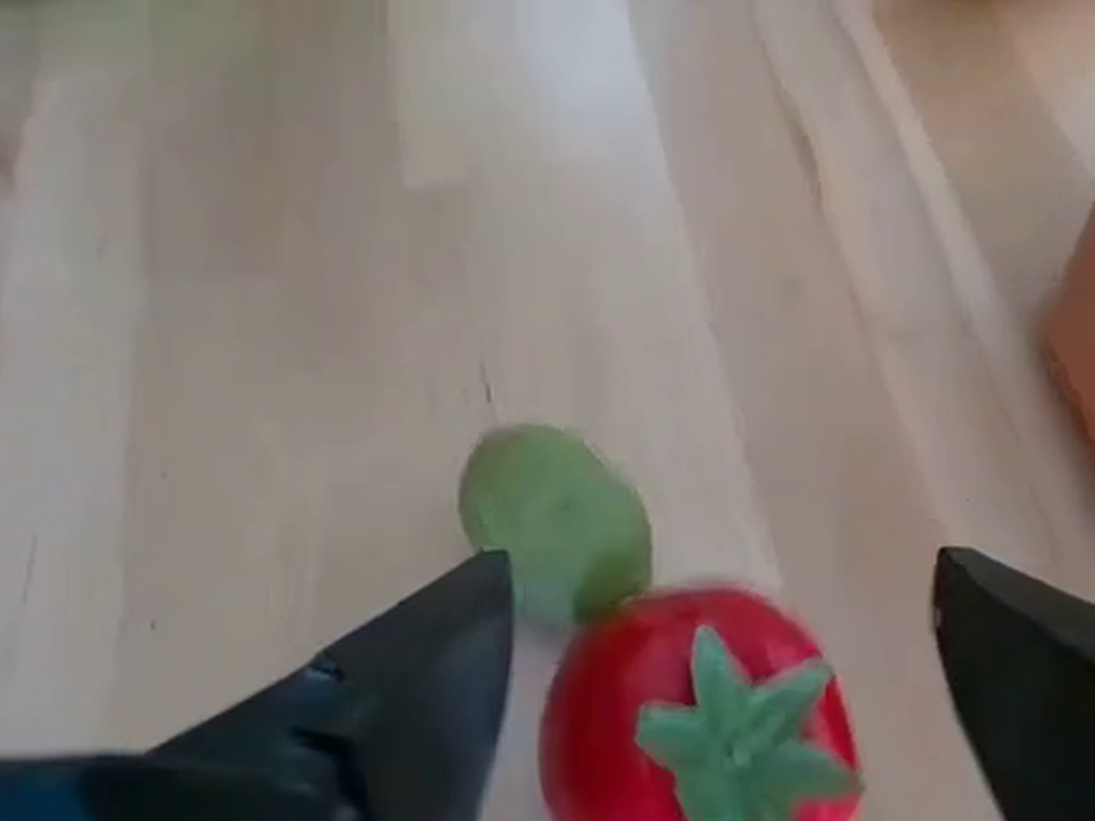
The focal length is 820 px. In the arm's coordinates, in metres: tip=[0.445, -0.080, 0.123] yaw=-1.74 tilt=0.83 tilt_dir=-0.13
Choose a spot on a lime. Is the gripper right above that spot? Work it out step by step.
Lime: at (562, 520)
Spot straight below the gripper: (713, 681)
Offset right in the image ≈ -0.035 m
Offset up in the image ≈ 0.045 m
Image right, in the arm's axes = (cos(yaw), sin(yaw)) = (cos(-1.74), sin(-1.74)) = (-0.168, -0.986)
Image up, in the arm's axes = (-sin(yaw), cos(yaw)) = (0.986, -0.168)
Move = offset right × image right + offset up × image up = -0.035 × (-0.168, -0.986) + 0.045 × (0.986, -0.168) = (0.050, 0.027) m
New position = tip + move = (0.445, -0.080) + (0.050, 0.027) = (0.495, -0.053) m
Distance to move = √(0.050² + 0.027²) = 0.057 m
Lined up (within 0.02 m)? 0.057 ≥ 0.02, so no
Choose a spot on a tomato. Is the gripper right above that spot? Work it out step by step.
Tomato: at (701, 739)
Spot straight below the gripper: (713, 681)
Offset right in the image ≈ -0.002 m
Offset up in the image ≈ -0.011 m
Image right, in the arm's axes = (cos(yaw), sin(yaw)) = (cos(-1.74), sin(-1.74)) = (-0.168, -0.986)
Image up, in the arm's axes = (-sin(yaw), cos(yaw)) = (0.986, -0.168)
Move = offset right × image right + offset up × image up = -0.002 × (-0.168, -0.986) + (-0.011) × (0.986, -0.168) = (-0.011, 0.004) m
New position = tip + move = (0.445, -0.080) + (-0.011, 0.004) = (0.434, -0.076) m
Distance to move = √((-0.011)² + 0.004²) = 0.012 m
Lined up (within 0.02 m)? 0.012 < 0.02, so yes
